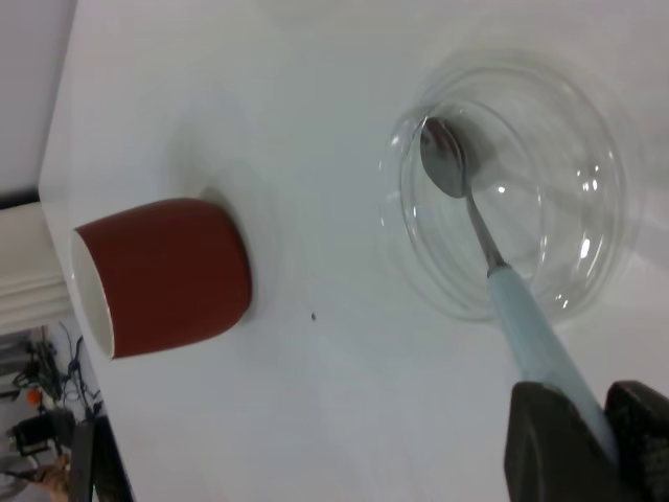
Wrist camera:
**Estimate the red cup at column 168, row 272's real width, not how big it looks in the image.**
~11.1 centimetres.

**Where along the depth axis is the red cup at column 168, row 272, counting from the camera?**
~35.4 centimetres.

